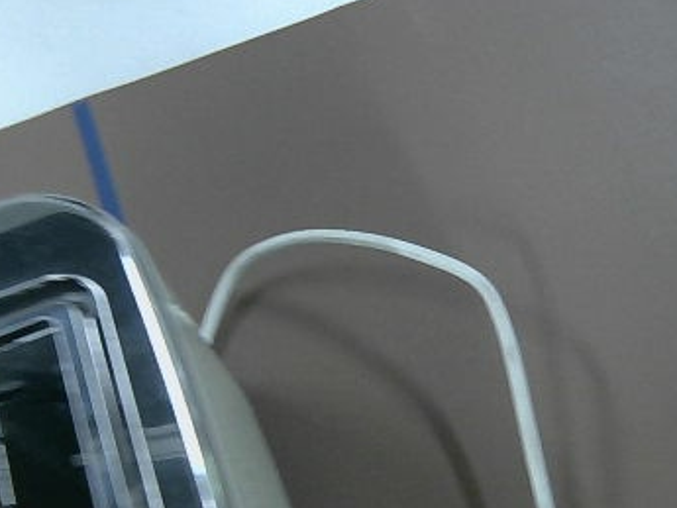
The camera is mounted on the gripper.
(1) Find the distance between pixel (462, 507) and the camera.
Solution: ~46.8 cm
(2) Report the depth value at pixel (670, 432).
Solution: ~46.1 cm
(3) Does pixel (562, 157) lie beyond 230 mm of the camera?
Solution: Yes
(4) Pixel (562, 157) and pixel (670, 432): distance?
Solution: ~17.7 cm
